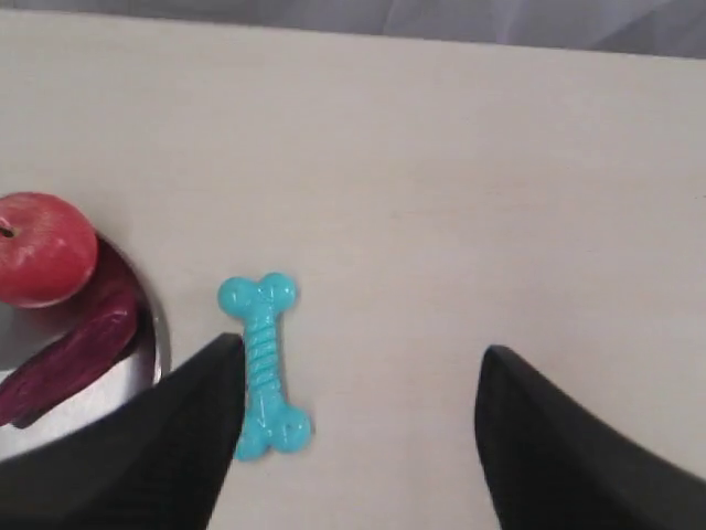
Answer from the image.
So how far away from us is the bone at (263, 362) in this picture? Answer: 40.4 cm.
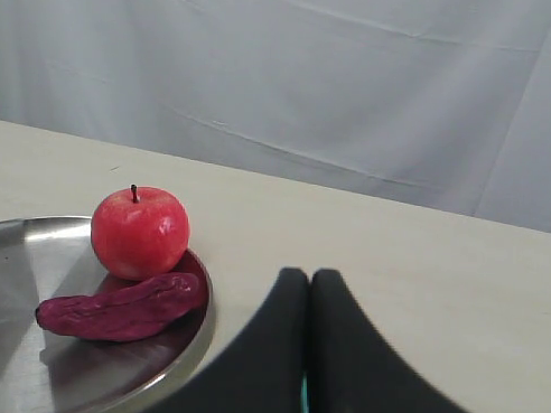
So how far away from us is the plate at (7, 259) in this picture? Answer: 50.5 cm.
